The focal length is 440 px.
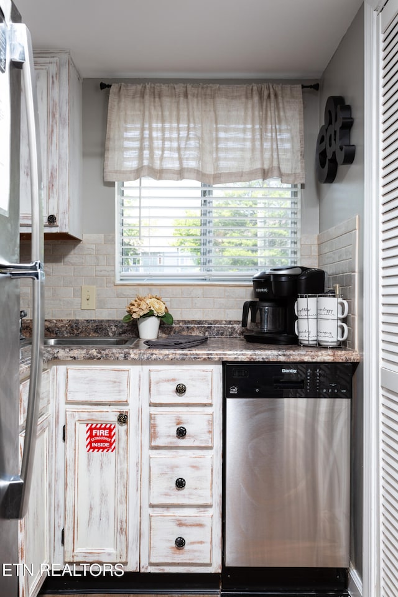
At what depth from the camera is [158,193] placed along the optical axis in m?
2.56

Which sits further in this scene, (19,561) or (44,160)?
(44,160)

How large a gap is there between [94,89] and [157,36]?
23.6 inches

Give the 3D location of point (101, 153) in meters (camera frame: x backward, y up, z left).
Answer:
(-2.52, 0.83, 0.56)

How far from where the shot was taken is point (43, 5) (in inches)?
72.3

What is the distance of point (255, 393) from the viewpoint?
5.99 feet

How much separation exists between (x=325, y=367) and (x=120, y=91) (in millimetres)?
1839

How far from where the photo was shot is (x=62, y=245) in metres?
2.53

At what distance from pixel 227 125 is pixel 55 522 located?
7.00 ft

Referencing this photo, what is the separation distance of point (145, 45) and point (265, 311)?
1.43 meters

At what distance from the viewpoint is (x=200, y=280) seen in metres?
2.58

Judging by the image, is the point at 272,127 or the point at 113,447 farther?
the point at 272,127

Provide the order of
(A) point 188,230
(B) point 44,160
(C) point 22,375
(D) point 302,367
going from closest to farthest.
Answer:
(C) point 22,375 < (D) point 302,367 < (B) point 44,160 < (A) point 188,230

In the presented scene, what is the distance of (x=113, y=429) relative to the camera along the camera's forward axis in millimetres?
1855

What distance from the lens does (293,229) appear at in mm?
2582

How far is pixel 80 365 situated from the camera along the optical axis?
1.88 m

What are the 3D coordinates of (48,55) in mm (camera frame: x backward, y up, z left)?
(-2191, 1208, 747)

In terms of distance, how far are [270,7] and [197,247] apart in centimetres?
120

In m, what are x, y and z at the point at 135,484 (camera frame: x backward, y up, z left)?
(-1.86, -0.79, 0.27)

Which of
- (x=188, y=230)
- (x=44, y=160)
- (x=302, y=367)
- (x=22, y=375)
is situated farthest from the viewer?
(x=188, y=230)

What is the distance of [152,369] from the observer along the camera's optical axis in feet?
6.14

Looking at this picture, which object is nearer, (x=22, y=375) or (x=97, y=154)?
(x=22, y=375)

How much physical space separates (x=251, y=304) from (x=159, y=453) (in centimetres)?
86
